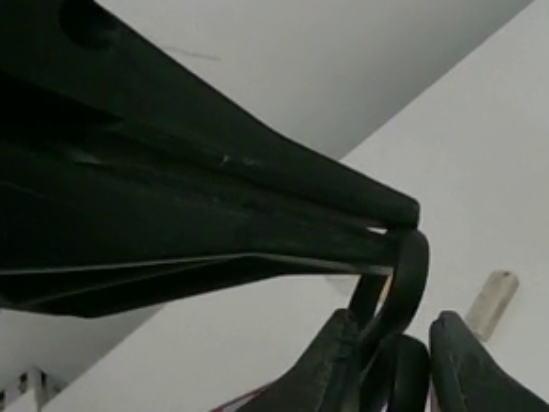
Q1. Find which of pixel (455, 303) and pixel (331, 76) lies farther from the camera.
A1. It's pixel (331, 76).

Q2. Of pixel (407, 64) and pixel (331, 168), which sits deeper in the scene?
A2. Pixel (407, 64) is the farther one.

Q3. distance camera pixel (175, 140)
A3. 12.7 centimeters, roughly.

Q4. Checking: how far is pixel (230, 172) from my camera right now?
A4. I'd say 13.4 centimeters.

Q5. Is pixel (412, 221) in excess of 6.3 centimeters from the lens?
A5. yes

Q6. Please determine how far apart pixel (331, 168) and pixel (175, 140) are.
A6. Around 3.3 centimeters.

